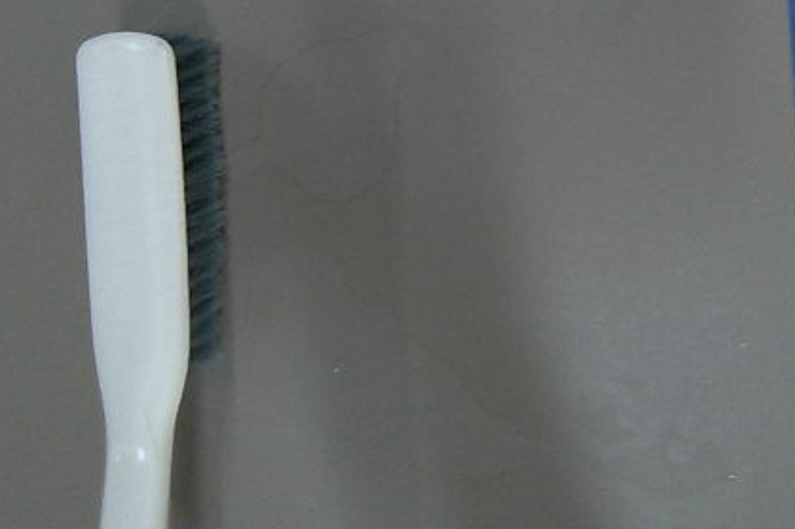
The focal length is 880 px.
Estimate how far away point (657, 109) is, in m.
0.327
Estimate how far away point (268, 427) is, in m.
0.358
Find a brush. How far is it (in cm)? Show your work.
Position in the image: (147, 88)
Edge pixels: (92, 319), (219, 315)
Apparent size = sqrt((219 - 92)**2 + (319 - 315)**2) = 127 px
Physical size ~ 4.7 cm
Distance from the camera = focal length * physical size / apparent size = 880 * 4.7 / 127 = 32.6 cm
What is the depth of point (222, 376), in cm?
35.8
